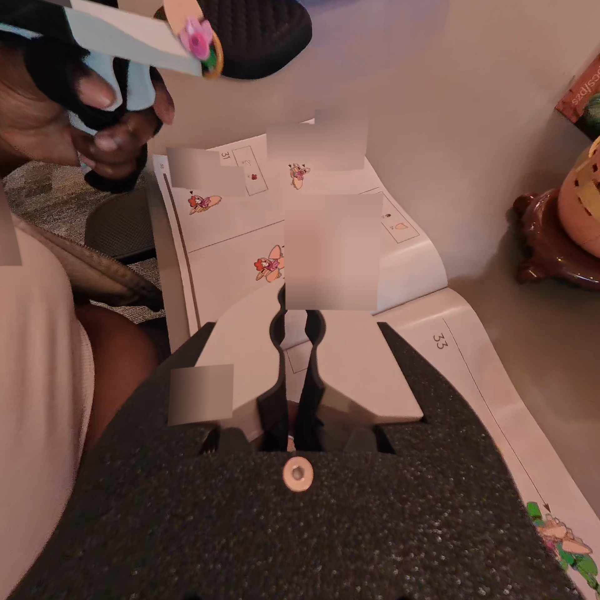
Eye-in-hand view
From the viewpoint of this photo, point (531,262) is 16 cm away.
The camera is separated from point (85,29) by 12 cm.
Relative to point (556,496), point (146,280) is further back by 14 cm.
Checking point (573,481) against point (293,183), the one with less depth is point (573,481).
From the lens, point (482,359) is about 16 cm away.
